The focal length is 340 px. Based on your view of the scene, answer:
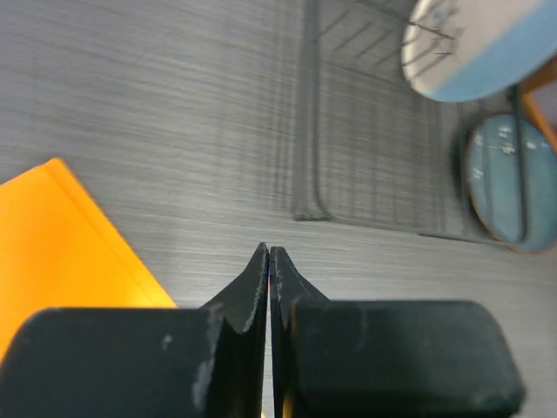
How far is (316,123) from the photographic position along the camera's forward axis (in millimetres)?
410

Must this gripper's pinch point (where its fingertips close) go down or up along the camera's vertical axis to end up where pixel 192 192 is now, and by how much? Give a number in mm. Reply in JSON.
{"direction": "up", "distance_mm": 36}

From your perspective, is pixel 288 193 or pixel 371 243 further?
pixel 371 243

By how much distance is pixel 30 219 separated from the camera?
0.941 ft

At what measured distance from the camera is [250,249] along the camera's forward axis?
0.36m

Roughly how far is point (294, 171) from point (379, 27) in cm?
26.2

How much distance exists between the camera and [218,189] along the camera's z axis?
354 mm

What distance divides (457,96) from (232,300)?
1.336 ft

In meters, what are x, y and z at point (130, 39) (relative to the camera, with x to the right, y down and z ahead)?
(-0.152, -0.175, 0.346)

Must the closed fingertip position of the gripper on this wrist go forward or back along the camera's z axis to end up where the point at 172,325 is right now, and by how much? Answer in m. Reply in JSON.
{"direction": "back", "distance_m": 0.116}

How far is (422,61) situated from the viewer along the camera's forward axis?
417 mm

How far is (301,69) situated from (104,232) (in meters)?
0.29

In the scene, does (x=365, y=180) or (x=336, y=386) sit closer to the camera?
(x=336, y=386)

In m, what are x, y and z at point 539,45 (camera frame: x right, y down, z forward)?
(0.251, -0.160, 0.327)

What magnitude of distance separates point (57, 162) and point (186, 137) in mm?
118

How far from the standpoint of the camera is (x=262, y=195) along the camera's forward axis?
37.0cm

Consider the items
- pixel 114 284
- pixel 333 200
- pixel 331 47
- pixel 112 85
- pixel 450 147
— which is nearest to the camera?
pixel 114 284

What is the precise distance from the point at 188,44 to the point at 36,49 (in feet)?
0.46

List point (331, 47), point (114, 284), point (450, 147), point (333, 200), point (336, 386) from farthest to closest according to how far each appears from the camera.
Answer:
point (450, 147) → point (331, 47) → point (333, 200) → point (114, 284) → point (336, 386)

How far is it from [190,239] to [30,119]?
0.18 metres

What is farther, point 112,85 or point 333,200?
point 333,200

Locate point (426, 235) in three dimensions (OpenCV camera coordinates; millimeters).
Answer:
(191, 32, 444)

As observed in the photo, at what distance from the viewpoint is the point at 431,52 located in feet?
1.34

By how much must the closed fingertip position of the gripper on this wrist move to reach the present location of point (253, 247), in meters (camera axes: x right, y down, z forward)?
(-0.023, 0.020, 0.208)

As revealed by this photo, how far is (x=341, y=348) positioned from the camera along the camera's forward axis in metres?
0.03

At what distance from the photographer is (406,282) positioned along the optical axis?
16.53 inches

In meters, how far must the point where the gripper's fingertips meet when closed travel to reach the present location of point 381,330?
0.12
